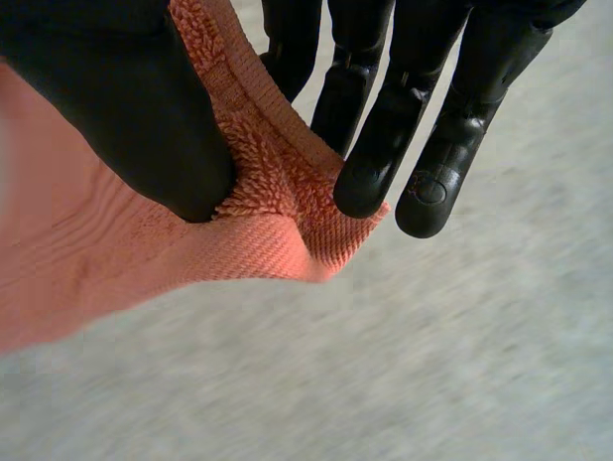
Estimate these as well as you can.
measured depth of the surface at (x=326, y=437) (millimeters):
566
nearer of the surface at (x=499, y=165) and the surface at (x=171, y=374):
surface at (x=171, y=374)
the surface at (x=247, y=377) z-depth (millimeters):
540
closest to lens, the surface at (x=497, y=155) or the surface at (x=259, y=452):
surface at (x=259, y=452)
